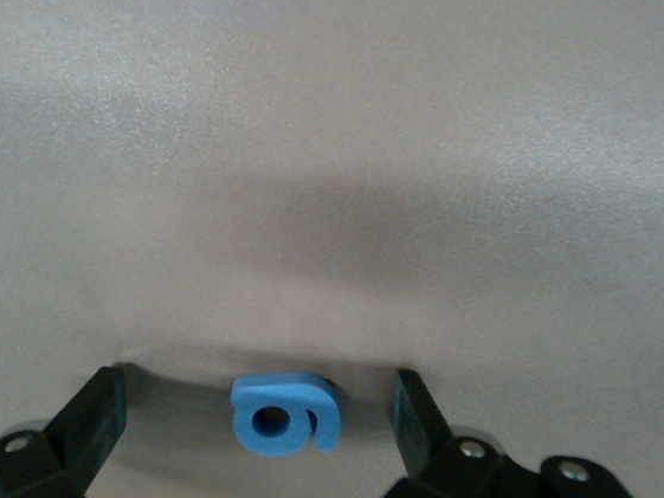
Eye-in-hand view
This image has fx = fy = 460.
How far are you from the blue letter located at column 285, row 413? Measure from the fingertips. Close to 0.021 m.
